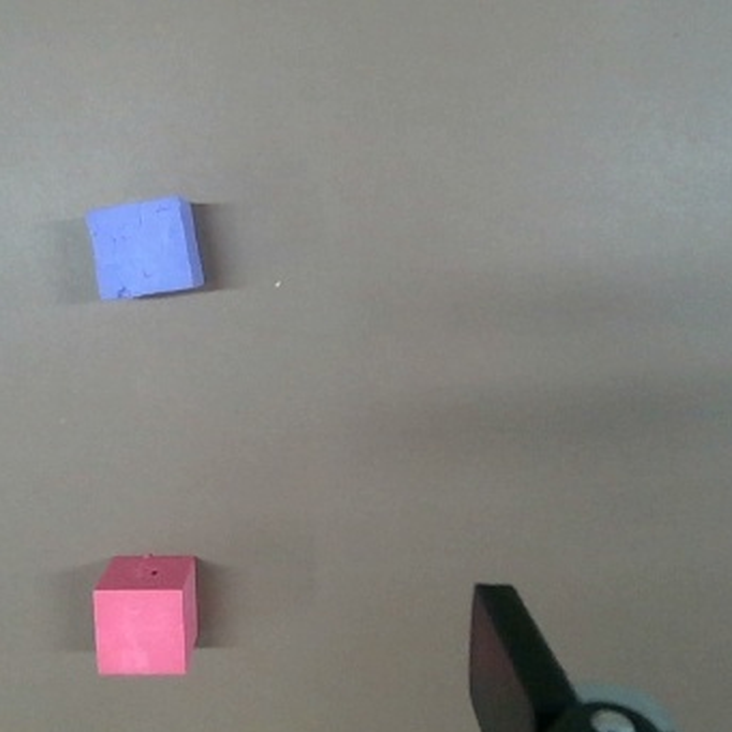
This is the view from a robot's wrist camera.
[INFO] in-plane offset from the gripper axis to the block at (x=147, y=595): left by 7.7 cm, down by 15.4 cm
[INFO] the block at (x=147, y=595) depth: 54.5 cm
